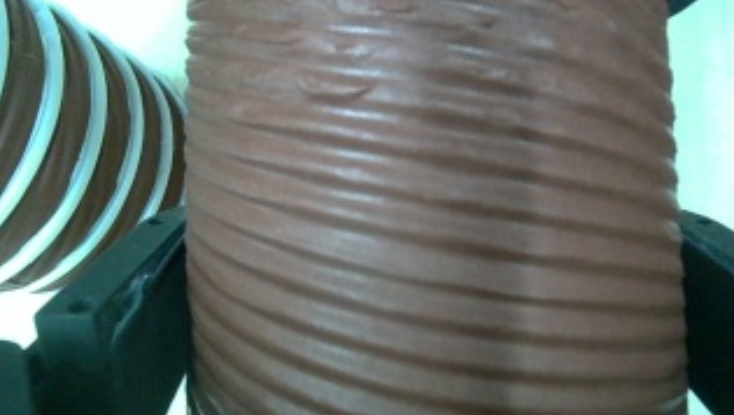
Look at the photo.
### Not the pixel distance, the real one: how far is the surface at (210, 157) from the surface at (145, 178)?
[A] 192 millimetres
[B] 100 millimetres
B

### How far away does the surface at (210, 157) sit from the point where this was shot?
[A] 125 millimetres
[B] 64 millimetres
B

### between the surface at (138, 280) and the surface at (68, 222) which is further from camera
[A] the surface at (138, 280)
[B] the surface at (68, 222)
B

